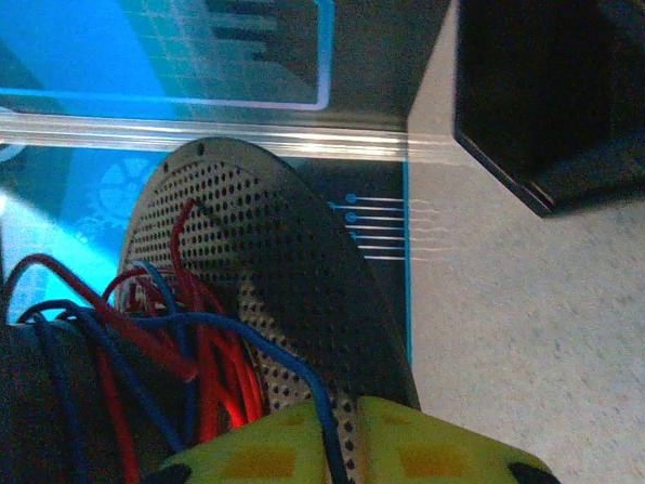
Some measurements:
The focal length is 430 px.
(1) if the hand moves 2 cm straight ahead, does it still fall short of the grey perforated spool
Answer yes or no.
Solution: Yes
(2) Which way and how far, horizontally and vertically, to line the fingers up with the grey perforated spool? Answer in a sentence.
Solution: That's 2.4 cm to the left and 2.3 cm up.
